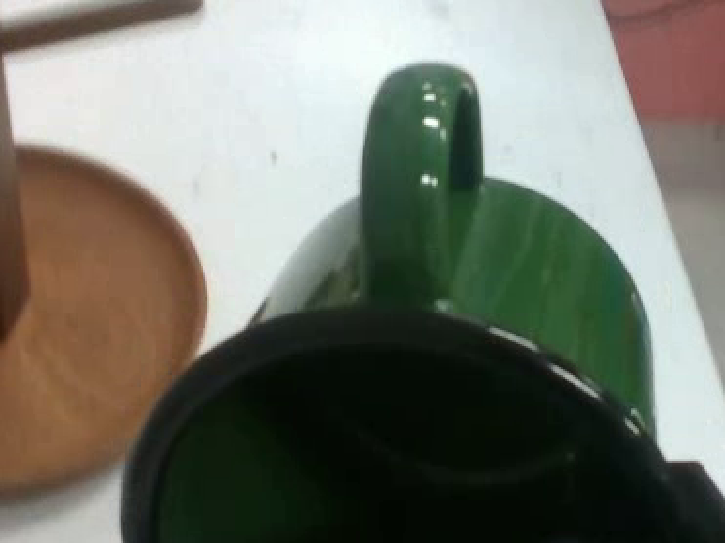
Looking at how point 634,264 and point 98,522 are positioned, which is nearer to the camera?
point 98,522

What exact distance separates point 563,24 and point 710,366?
0.711 feet

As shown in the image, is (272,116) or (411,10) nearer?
(272,116)

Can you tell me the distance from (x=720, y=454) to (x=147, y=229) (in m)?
0.232

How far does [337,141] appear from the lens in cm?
52.3

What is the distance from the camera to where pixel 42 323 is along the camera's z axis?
1.366 feet

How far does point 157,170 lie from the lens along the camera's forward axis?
1.629 ft

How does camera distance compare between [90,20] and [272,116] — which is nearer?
[90,20]

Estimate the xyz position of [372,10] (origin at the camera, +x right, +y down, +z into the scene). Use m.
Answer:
(0.005, -0.128, 0.585)

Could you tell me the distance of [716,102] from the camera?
1428 mm

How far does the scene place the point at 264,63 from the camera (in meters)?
0.549

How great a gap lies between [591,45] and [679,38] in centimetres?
78.6

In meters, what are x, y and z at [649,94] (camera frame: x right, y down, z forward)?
(0.343, -0.212, 1.400)

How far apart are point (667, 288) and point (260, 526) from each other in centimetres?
33.9

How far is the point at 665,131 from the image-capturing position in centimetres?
144.3

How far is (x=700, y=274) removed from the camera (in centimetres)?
130.3

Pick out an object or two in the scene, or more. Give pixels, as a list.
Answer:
- green mug [415, 452]

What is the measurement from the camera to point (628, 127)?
1.843ft
